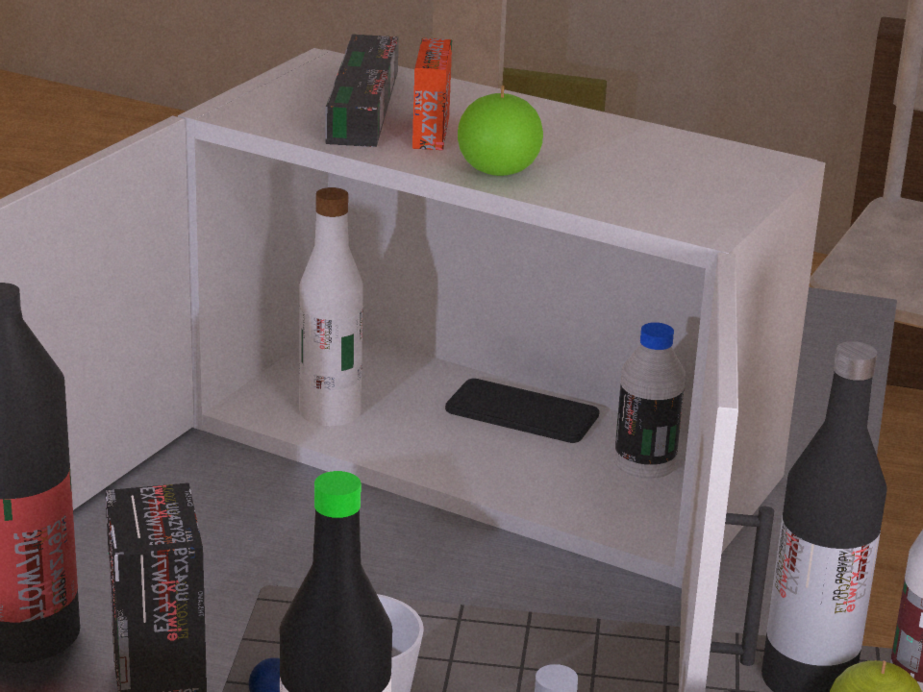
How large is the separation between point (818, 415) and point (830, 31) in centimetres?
216.2

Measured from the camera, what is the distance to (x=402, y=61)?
14.683ft

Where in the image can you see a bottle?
[650, 406]

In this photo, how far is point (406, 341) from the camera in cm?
204.2

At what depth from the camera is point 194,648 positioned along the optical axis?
148.0 cm

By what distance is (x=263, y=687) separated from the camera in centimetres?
151.4

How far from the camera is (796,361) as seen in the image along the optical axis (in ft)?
5.960

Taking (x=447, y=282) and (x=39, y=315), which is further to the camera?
(x=447, y=282)

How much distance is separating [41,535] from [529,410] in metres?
0.562

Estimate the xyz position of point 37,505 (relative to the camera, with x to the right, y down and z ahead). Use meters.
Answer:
(-0.328, 0.123, 1.517)

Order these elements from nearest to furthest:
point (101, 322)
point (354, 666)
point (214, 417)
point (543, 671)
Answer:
1. point (354, 666)
2. point (543, 671)
3. point (101, 322)
4. point (214, 417)

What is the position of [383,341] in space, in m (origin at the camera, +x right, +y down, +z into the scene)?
(-0.082, -0.005, 2.057)

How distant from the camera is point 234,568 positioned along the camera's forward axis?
1707 mm

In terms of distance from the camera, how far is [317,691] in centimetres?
129.8

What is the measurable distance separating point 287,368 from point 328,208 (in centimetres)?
24.8

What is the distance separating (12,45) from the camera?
497.0cm

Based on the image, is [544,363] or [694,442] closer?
[694,442]

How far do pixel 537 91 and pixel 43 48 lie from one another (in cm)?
156.2
